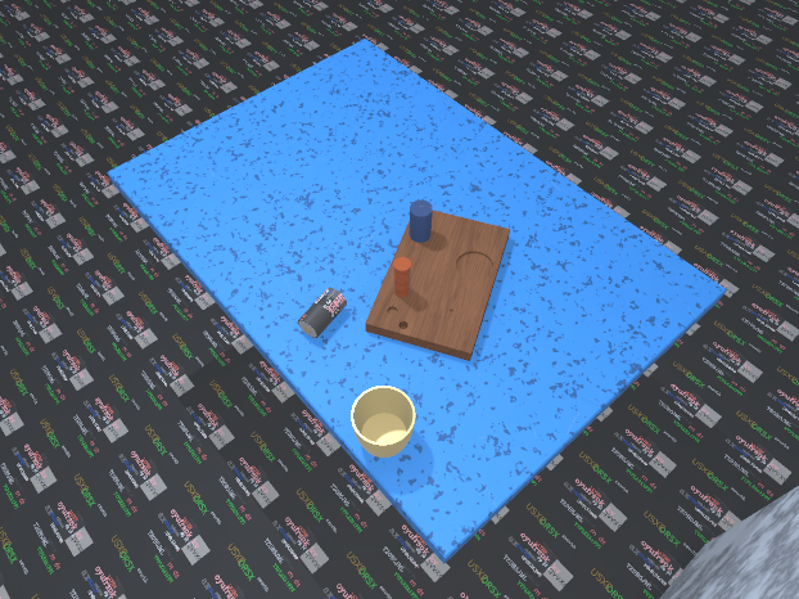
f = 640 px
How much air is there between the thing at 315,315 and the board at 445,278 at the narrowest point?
3 cm
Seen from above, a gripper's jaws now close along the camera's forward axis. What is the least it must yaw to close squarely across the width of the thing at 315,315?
55°
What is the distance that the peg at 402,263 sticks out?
6 cm
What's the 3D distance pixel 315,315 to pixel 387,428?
17 cm
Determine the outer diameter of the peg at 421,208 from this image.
3 cm
